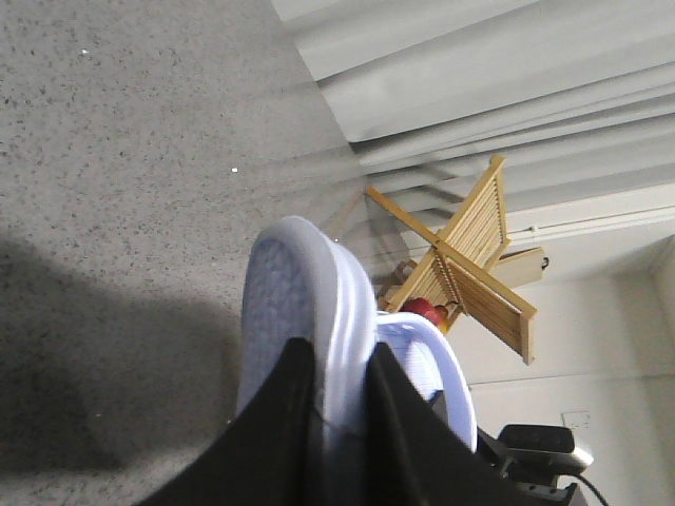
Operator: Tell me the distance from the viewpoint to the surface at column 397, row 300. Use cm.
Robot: Around 93.6 cm.
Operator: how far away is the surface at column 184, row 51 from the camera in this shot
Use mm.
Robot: Around 443 mm.
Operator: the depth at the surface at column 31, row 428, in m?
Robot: Around 0.249 m.
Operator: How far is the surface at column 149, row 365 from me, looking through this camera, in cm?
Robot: Around 33.6 cm.
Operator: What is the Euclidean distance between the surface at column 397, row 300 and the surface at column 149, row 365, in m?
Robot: Around 0.643 m.
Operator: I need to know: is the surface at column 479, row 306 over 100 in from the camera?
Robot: No.
